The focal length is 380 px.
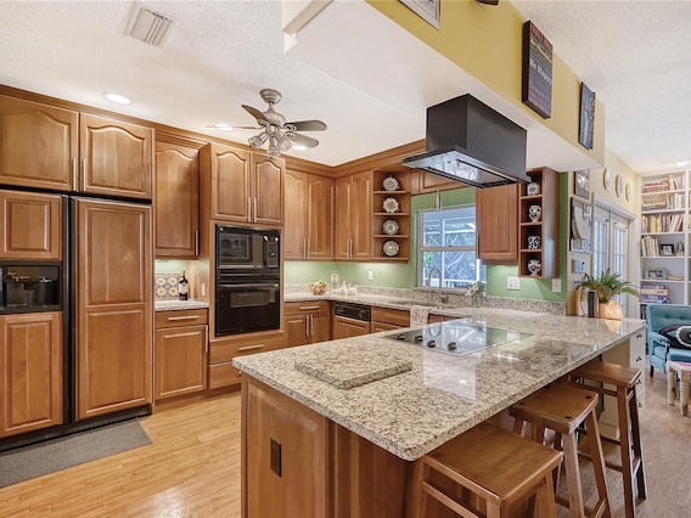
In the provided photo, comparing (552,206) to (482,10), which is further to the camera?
(552,206)

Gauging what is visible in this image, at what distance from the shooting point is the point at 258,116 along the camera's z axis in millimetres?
2645

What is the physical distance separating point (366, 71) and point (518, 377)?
4.48 ft

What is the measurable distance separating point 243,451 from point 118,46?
2.34 metres

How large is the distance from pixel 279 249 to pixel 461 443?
304 centimetres

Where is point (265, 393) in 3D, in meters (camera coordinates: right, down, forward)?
(-0.32, 0.54, 1.52)

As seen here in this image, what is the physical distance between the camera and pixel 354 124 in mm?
3419

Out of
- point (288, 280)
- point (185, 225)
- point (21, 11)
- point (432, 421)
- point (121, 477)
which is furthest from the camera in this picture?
point (288, 280)

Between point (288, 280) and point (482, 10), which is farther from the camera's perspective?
point (288, 280)

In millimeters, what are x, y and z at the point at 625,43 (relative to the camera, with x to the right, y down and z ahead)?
(1543, -1186, 2009)

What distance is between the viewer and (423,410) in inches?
43.8

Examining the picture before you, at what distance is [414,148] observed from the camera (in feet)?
12.9

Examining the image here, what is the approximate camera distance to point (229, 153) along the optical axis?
372 cm

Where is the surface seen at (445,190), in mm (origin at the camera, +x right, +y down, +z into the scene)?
(1103, -751, 4067)

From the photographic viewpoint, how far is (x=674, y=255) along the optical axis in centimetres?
469

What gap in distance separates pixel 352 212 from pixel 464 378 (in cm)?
351

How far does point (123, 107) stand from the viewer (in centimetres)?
317

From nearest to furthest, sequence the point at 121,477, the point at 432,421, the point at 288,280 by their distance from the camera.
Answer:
the point at 432,421 → the point at 121,477 → the point at 288,280

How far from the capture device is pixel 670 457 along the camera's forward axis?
2451mm

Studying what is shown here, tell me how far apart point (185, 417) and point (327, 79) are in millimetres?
2925

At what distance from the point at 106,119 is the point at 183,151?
747mm

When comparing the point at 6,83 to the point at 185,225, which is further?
the point at 185,225

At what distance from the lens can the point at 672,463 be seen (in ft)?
7.80
